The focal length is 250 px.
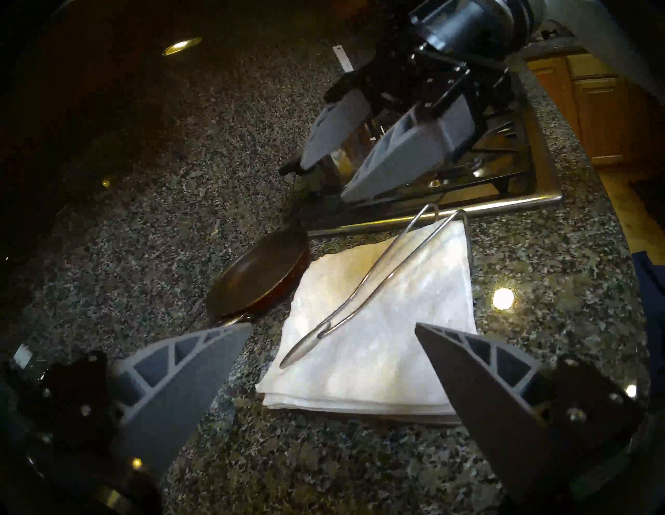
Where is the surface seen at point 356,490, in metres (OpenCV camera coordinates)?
(0.017, 0.159, 0.151)

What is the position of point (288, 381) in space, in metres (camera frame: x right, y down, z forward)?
(-0.033, 0.096, 0.191)

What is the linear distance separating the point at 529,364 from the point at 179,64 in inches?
27.81

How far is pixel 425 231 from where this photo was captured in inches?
9.44

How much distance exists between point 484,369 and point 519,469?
2.9 cm

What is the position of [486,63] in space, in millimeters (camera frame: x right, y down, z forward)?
(85, -107, 116)

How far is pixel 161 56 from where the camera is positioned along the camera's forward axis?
421 millimetres

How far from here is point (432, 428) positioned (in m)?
0.160

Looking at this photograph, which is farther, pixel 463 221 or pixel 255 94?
pixel 255 94

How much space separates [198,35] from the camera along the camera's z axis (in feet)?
1.565

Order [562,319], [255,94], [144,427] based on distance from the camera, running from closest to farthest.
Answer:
[144,427] < [562,319] < [255,94]

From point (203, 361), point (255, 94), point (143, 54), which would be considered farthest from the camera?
point (255, 94)

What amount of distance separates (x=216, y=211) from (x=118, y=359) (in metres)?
0.338

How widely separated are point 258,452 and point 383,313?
0.171 m

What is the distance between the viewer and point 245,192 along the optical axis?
579mm

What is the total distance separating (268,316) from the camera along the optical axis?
0.367 metres

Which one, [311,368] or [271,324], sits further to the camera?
[271,324]

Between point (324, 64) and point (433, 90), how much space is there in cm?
91.3

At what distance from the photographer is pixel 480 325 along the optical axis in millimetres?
200

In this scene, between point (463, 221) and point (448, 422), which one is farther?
point (463, 221)

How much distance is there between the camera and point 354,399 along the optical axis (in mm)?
159

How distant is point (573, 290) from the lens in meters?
0.174

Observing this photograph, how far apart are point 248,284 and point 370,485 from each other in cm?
36.7
